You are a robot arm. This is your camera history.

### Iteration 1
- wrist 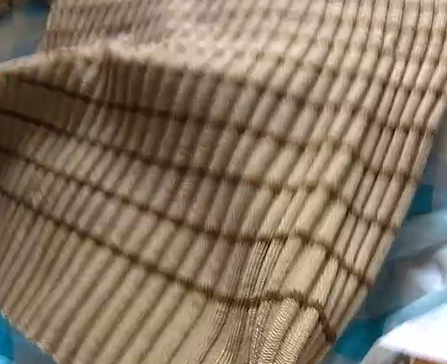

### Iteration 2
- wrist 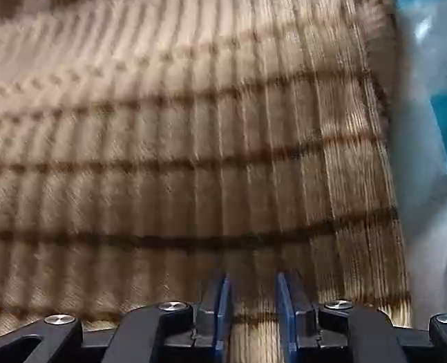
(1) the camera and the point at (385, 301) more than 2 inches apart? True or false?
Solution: true
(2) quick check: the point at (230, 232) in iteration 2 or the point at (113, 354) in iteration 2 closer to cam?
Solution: the point at (113, 354) in iteration 2
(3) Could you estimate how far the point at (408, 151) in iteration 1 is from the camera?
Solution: 8.1 inches
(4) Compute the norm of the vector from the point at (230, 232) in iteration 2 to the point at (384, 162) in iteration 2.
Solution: 2.1 inches
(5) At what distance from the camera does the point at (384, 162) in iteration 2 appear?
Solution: 6.4 inches
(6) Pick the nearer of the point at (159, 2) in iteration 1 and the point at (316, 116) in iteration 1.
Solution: the point at (316, 116) in iteration 1
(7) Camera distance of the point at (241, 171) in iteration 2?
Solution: 6.6 inches
